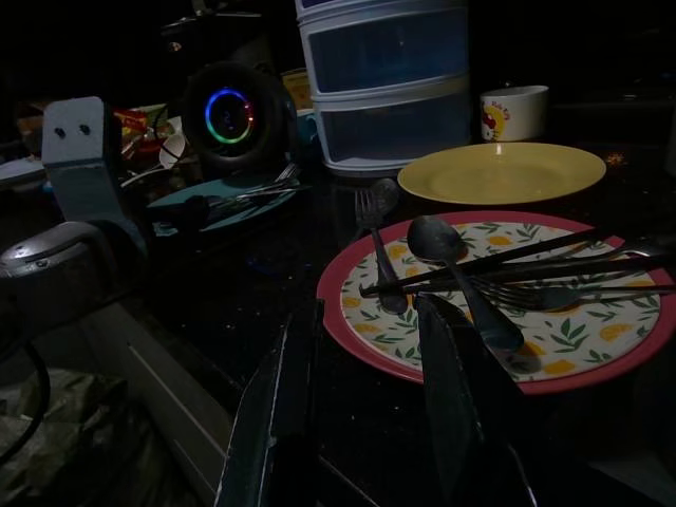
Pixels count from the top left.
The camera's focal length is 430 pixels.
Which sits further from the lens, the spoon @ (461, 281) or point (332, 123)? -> I think point (332, 123).
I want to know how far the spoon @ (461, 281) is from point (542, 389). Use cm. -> Estimated: 8.8 cm.
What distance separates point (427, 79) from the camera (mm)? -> 509 mm.
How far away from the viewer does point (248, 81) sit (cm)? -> Depth: 55.9 cm.
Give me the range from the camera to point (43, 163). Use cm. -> The camera is 30.7 cm from point (43, 163).
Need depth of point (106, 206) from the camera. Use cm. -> Around 32.8 cm.
